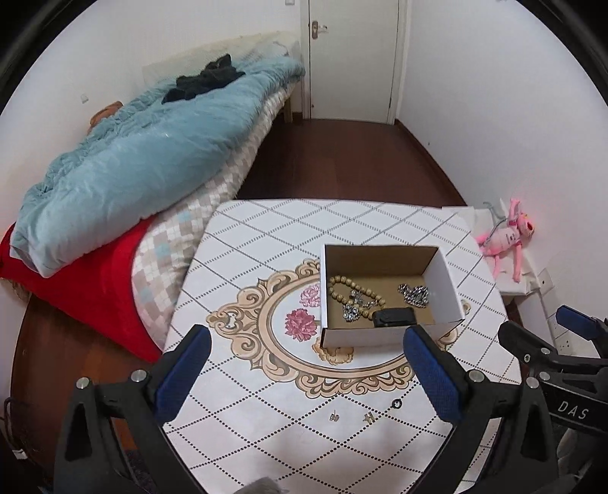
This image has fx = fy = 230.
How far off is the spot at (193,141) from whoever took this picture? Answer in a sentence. The spot at (193,141) has a depth from the camera of 0.419 meters.
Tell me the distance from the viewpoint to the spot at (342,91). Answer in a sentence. In camera coordinates, the spot at (342,91) has a depth of 1.758 meters.
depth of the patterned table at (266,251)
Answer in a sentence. The patterned table at (266,251) sits 0.388 meters from the camera.
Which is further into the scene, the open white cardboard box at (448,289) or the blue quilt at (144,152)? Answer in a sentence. Comparing how far the open white cardboard box at (448,289) and the blue quilt at (144,152) are from the camera, the farther is the blue quilt.
